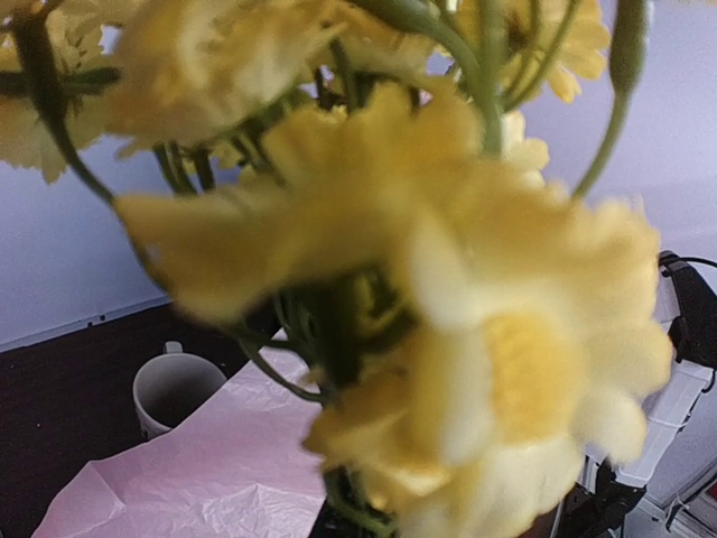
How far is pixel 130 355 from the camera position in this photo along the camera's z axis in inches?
17.88

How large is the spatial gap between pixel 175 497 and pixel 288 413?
165mm

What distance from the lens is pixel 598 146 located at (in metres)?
0.51

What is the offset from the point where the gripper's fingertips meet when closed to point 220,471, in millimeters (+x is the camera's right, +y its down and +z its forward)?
(-145, 133, 223)

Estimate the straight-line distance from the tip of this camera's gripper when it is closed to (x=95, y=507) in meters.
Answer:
0.36

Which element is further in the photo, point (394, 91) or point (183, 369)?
point (183, 369)

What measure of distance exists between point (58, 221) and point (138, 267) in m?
0.16

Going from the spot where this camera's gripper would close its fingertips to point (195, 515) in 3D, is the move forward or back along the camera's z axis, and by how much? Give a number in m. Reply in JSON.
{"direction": "forward", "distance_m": 0.217}

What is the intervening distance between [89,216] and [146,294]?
0.603 ft

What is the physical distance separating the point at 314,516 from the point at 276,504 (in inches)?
1.81

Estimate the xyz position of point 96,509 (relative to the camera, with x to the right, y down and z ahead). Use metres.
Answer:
(-0.268, 0.227, 0.259)

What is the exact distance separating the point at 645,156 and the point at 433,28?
62.5cm

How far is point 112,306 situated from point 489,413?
0.63 metres

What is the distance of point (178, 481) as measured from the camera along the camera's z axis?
0.993ft

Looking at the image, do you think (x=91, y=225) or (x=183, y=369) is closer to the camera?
(x=183, y=369)

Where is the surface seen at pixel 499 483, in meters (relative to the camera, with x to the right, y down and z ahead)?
(0.020, 0.031, 0.050)

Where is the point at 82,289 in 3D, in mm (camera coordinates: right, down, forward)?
(-423, 14, 450)

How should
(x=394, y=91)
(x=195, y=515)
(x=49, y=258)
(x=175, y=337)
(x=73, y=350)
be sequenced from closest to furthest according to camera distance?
(x=394, y=91)
(x=195, y=515)
(x=49, y=258)
(x=73, y=350)
(x=175, y=337)

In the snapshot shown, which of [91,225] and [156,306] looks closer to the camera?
[91,225]

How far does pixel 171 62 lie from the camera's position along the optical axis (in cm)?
4.5

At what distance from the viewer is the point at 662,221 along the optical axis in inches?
18.95

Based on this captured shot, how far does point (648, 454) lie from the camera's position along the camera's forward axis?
34.0 centimetres

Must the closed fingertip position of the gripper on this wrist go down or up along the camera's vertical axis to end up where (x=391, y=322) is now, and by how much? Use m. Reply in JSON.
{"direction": "up", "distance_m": 0.047}

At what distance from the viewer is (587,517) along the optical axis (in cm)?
41.2

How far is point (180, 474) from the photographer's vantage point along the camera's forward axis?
296mm

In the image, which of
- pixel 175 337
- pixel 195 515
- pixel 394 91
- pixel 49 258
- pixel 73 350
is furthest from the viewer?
pixel 175 337

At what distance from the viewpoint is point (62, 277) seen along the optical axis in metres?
0.41
